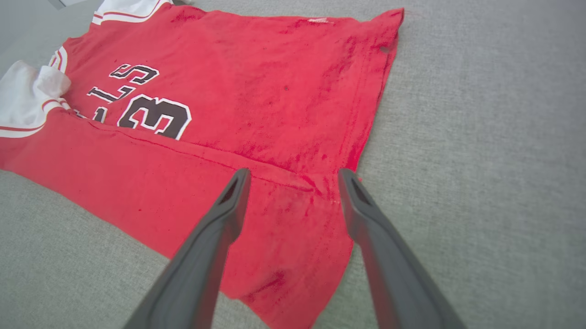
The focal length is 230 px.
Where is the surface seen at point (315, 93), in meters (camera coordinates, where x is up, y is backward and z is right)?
(0.055, -0.180, 0.020)

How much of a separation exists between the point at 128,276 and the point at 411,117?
9.00 inches

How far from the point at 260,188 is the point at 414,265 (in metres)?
0.10

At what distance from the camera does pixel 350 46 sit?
19.2cm

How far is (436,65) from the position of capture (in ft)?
0.58

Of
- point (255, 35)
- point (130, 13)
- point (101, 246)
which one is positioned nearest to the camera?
point (101, 246)

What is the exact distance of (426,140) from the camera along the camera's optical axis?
14.9cm

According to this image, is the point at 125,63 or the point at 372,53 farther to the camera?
the point at 125,63

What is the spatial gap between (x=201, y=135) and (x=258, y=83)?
66mm

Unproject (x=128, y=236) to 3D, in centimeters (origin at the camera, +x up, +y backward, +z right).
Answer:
(-5.5, -16.3, -12.1)

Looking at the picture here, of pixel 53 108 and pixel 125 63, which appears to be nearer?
pixel 53 108

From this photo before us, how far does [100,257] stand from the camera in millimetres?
163

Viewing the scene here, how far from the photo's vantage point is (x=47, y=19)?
1.525 ft

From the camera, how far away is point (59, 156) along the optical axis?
0.20m

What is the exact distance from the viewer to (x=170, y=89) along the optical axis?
0.705ft

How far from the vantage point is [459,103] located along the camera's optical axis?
0.16 m

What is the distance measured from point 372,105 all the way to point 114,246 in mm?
218

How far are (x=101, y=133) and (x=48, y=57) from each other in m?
0.28

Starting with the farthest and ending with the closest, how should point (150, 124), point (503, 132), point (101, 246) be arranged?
point (150, 124) > point (101, 246) > point (503, 132)

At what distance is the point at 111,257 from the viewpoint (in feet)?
0.53

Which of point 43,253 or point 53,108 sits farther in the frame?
point 53,108

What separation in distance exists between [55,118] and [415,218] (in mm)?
330

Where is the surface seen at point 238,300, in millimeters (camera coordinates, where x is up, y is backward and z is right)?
(-84, -133, -32)
